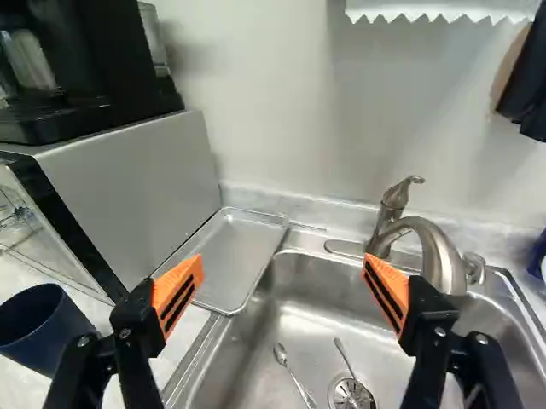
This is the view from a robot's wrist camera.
What depth would a depth sensor at the camera report for the sink near 299,299?
It's 24.2in away.
Is point 270,296 more distant from the camera than 12in? True or false?
true
Please report the distance between the lens and point 426,329.
Point 426,329 sits about 4.2in away.
